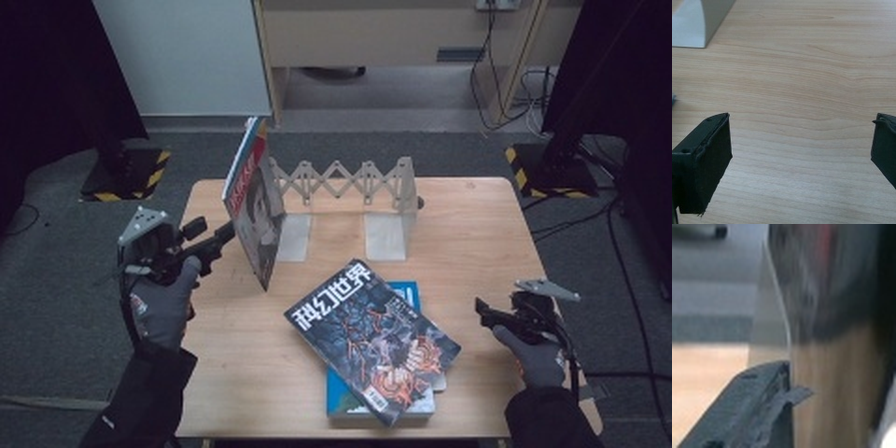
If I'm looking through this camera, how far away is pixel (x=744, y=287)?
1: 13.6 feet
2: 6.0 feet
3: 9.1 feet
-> 2
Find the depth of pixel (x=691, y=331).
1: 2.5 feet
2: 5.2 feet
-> 2
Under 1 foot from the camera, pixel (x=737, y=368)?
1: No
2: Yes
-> 1
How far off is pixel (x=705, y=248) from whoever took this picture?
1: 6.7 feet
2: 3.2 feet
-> 1
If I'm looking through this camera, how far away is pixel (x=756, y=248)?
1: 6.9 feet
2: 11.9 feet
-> 1
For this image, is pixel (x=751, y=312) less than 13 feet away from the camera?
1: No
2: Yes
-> 2
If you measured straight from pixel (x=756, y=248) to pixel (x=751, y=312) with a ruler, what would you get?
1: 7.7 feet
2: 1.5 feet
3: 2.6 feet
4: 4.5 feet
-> 2
